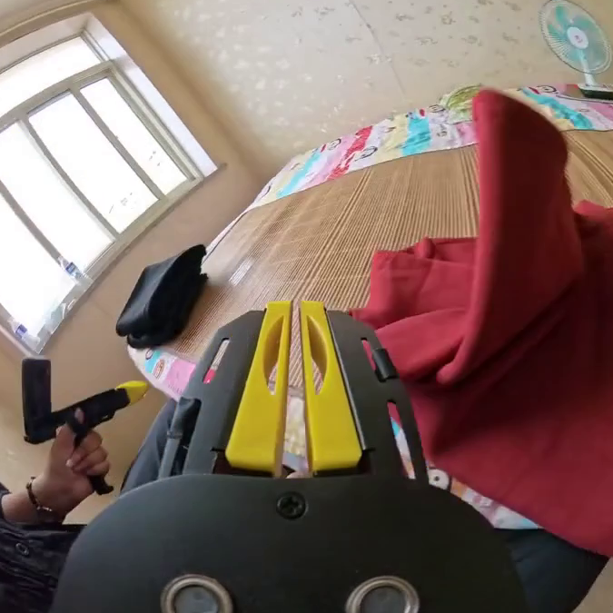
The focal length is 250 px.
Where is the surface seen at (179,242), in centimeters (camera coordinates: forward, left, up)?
(159.1, 87.9, 44.4)

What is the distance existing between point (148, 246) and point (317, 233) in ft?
4.212

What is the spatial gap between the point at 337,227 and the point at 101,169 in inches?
69.27

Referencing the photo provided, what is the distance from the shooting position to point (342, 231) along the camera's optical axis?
2.275ft

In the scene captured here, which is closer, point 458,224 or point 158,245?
point 458,224

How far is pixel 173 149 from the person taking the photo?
164.9 cm

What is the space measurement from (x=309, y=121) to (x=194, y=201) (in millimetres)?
1038

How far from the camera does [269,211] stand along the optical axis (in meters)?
1.173

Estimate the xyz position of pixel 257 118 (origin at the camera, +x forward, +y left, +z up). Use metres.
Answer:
(1.672, 0.368, 1.498)

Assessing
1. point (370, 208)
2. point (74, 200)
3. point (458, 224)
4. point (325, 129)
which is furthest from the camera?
point (325, 129)

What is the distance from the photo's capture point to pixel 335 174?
1.068m

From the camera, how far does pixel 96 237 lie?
1.287 meters

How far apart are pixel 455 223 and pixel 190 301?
845 mm

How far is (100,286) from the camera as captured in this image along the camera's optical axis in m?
1.235

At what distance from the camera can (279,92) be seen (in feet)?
4.764

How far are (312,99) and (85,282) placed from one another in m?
1.943

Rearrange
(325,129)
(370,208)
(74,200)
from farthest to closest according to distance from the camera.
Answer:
(325,129), (74,200), (370,208)

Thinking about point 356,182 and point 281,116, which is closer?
point 356,182

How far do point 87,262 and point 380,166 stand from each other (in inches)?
69.60

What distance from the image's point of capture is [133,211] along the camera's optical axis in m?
1.479

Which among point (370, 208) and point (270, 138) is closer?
point (370, 208)

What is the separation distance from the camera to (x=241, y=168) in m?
1.960

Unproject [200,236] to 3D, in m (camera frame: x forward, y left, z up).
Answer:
(1.702, 0.769, 0.511)
